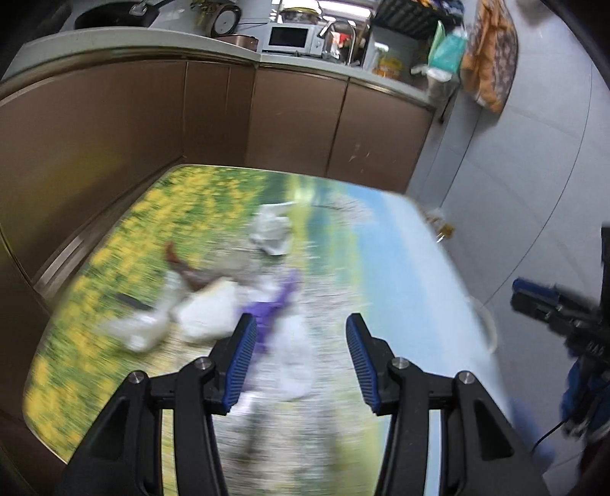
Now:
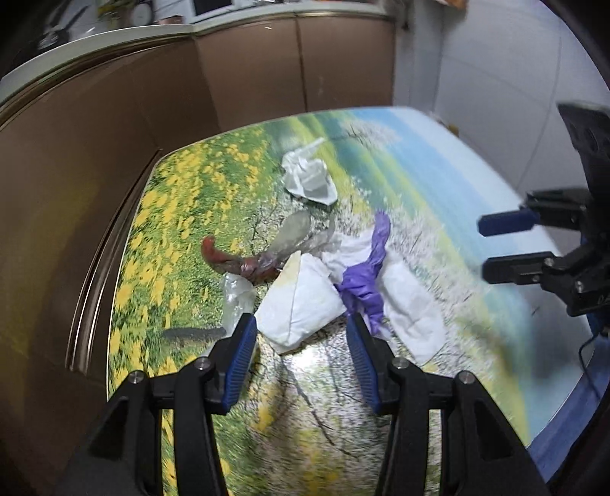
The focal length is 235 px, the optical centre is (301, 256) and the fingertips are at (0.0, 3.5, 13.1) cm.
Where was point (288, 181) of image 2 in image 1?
[253, 226]
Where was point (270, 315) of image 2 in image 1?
[187, 312]
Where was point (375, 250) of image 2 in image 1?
[279, 297]
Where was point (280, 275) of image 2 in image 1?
[205, 287]
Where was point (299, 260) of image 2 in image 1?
[222, 283]
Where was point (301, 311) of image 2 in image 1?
[210, 318]
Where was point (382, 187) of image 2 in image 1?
[329, 257]
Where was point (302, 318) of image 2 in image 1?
[208, 323]
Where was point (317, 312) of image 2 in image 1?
[220, 322]
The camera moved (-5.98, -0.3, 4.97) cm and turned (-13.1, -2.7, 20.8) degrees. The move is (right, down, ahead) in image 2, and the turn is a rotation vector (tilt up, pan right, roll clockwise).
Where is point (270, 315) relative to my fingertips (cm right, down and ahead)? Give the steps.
In image 1: (187, 312)
Lens distortion: too large to triangulate
Depth by eye ~ 15.9 cm
Right of the camera = (x - centre x) * depth / focal length = (270 - 301) * 15.9 / 235 = -2.1 cm
Down from the camera = (y - centre y) * depth / focal length = (315 - 256) * 15.9 / 235 = 4.0 cm
Offset = (right, down, depth) - fingertips = (-2.1, 4.0, 15.9) - (0.0, 3.5, 13.1) = (-2.1, 0.5, 2.8) cm
Between the fingers? no
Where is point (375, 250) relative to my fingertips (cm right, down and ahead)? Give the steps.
In image 1: (279, 297)
Lens distortion: small
Corrected for the turn = (279, 297) rotated by (13.1, 2.7, -20.8) degrees = (296, 247)
Parallax in x = 296 - 375 = -79 px
Pixels from centre = 296 - 301 = -5 px
Depth = (focal length * move right - pixels from centre * move ahead) / parallax = (235 * (-5.98) - (-5) * 4.97) / (-79) = (-1405.3 - (-24.85)) / (-79) = -1380.45 / (-79) = 17.5 cm
Right of the camera ~ 5.7 cm
Down from the camera ~ -0.5 cm
Offset = (right, down, depth) - fingertips = (5.7, -0.5, 17.5) - (0.0, 3.5, 13.1) = (5.7, -4.0, 4.4) cm
Between the fingers? no
